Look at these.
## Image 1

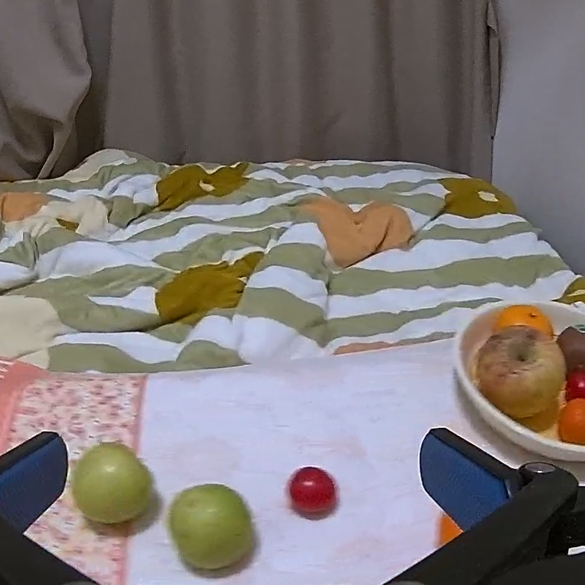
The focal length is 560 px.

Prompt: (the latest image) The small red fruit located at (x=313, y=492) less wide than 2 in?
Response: yep

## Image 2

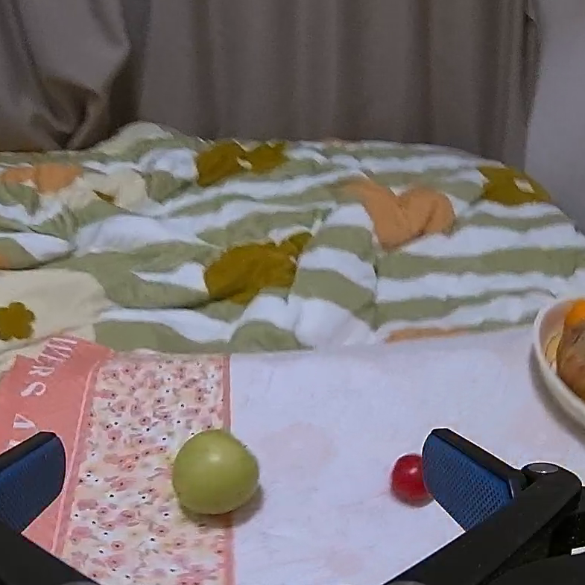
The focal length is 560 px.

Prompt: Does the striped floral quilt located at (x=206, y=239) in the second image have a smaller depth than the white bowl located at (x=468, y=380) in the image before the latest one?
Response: nope

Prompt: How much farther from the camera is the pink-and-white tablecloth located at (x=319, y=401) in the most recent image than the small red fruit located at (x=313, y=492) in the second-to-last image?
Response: 3.1 in

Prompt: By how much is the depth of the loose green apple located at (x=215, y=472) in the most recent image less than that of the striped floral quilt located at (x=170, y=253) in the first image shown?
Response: 27.5 in

